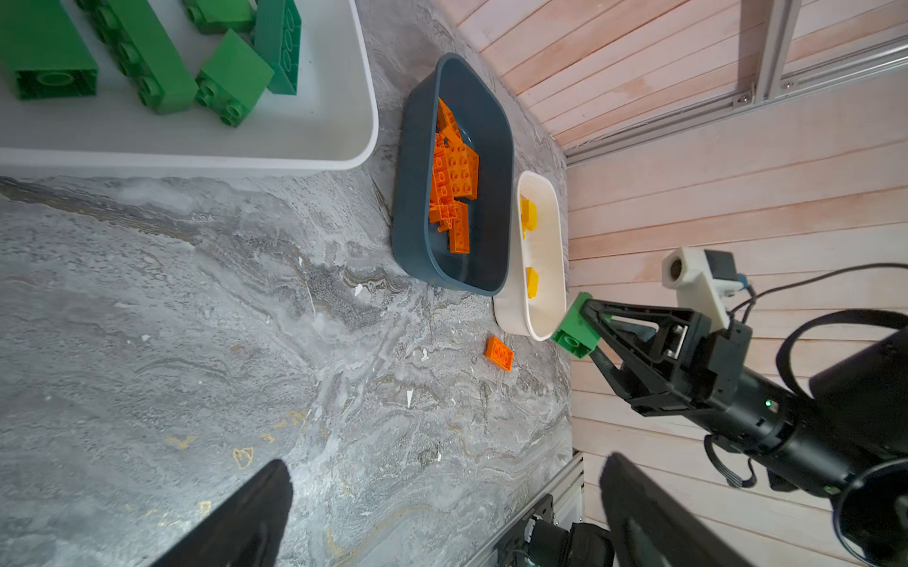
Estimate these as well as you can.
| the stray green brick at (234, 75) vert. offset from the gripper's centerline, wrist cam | 114 millimetres up |
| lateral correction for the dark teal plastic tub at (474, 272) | right |
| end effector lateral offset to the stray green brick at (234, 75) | 137 millimetres left |
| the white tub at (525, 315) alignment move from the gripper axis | 124 millimetres right and 150 millimetres down |
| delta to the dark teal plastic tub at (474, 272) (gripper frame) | 46 millimetres right, 86 millimetres down and 342 millimetres forward |
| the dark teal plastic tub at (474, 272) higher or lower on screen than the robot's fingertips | higher |
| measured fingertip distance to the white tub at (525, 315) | 393 millimetres |
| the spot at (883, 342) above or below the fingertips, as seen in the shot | above |
